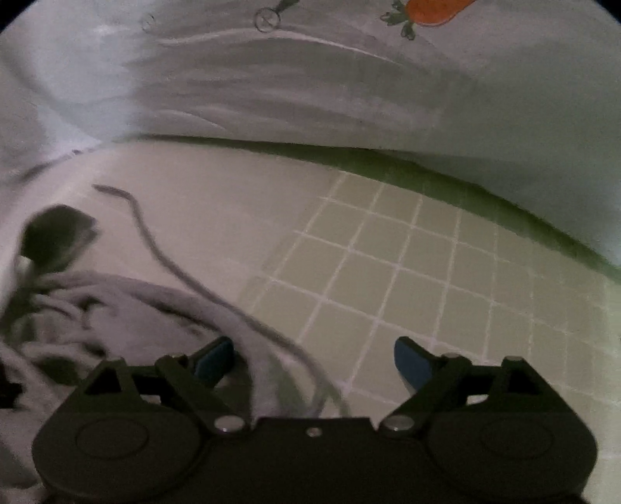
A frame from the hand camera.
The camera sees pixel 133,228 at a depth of 20 centimetres.
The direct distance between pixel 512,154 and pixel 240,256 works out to 22 centimetres.
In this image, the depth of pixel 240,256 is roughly 18 centimetres.
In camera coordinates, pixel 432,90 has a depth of 16 centimetres.
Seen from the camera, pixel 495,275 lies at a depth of 17 centimetres.
